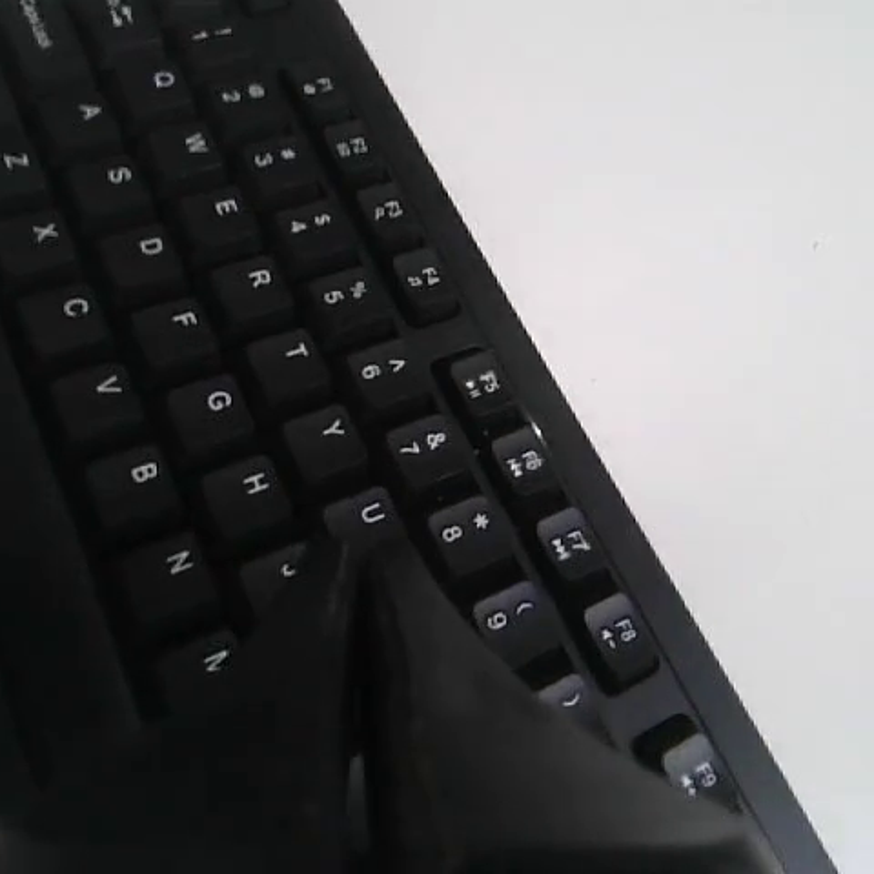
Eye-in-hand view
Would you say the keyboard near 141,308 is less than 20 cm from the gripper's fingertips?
Yes
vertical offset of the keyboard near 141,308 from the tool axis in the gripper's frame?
2.6 cm up
